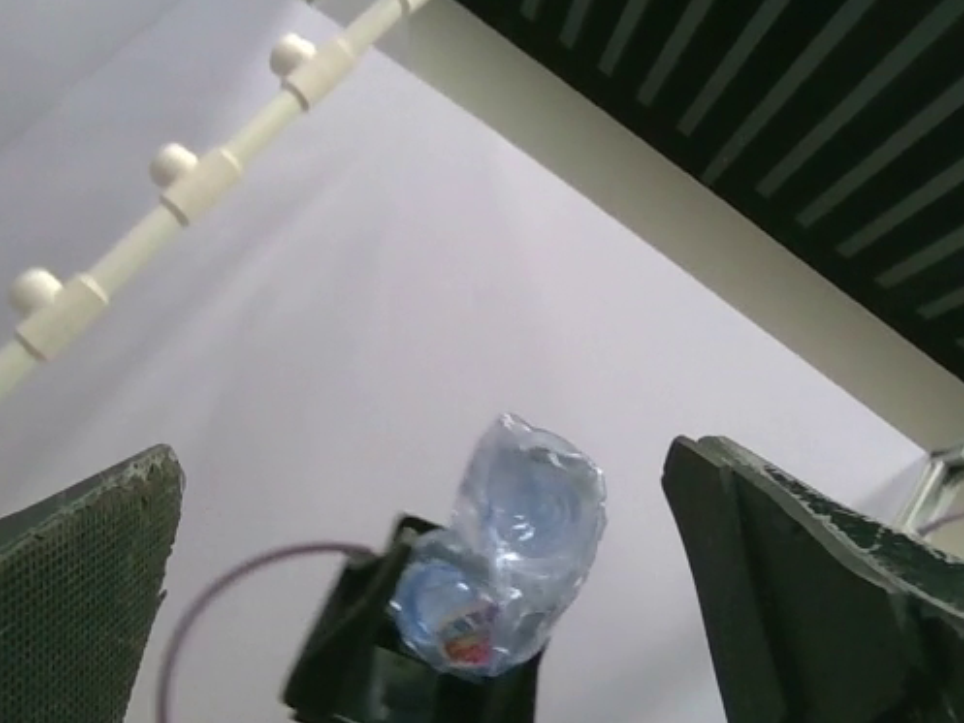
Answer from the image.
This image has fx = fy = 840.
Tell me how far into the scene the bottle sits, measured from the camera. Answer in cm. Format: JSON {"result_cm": 24.3}
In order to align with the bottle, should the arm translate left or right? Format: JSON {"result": "right"}
